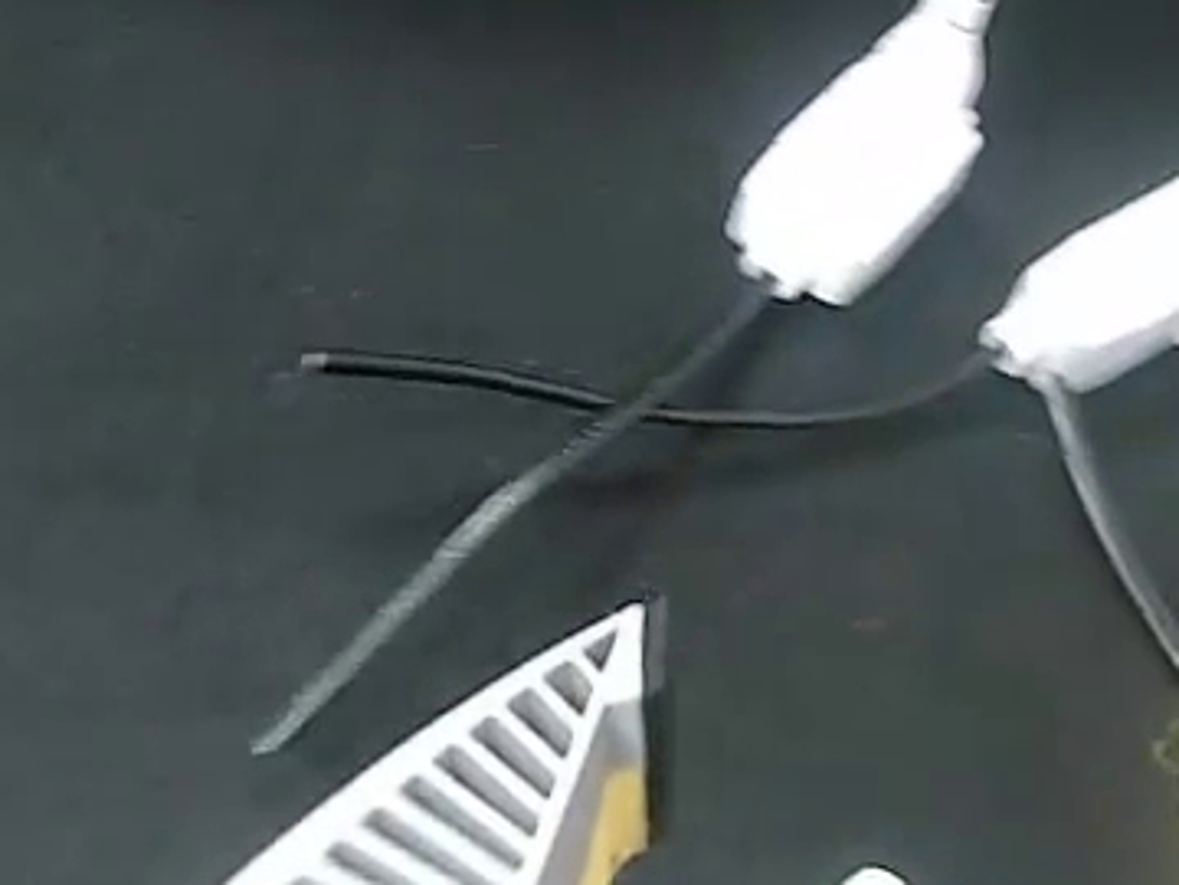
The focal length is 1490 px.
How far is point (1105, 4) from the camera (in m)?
0.367
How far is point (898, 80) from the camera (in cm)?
29.6
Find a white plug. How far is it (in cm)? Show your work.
Location: (879, 155)
Opposite edges: (764, 279), (985, 32)
Apparent span = √((985 - 764)² + (279 - 32)²) = 331 px
Real span ≈ 6.7 cm
Distance = focal length · real span / apparent span = 1490 · 6.7 / 331 = 30.2 cm
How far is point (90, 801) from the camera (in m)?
0.217
